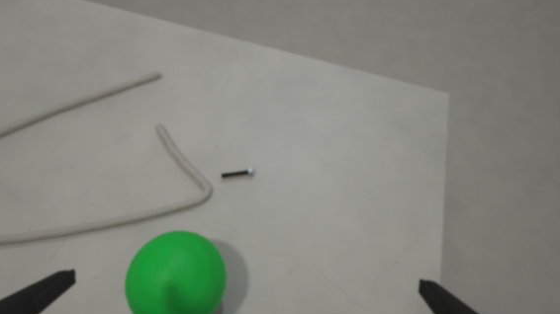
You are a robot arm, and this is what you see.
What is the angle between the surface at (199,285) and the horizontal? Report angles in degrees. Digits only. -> 39
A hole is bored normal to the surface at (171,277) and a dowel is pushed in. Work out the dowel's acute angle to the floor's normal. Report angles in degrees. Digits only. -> 10
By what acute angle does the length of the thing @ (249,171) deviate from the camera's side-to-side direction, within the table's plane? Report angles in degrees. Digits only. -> 10
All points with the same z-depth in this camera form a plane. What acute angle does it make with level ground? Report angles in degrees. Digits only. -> 29
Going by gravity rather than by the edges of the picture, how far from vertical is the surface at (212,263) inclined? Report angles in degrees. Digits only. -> 36
